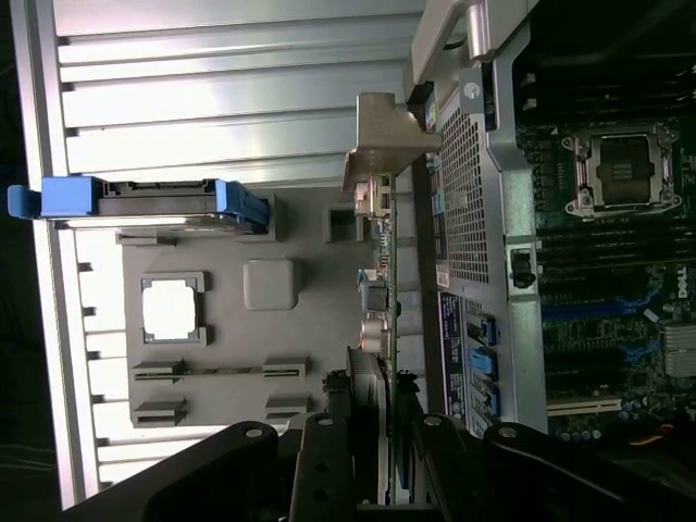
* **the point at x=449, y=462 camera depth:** 3.4 inches
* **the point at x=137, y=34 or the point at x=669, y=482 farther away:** the point at x=137, y=34
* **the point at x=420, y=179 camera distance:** 14.3 inches
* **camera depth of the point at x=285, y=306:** 9.4 inches
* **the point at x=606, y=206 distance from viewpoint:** 14.2 inches
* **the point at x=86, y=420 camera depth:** 15.2 inches
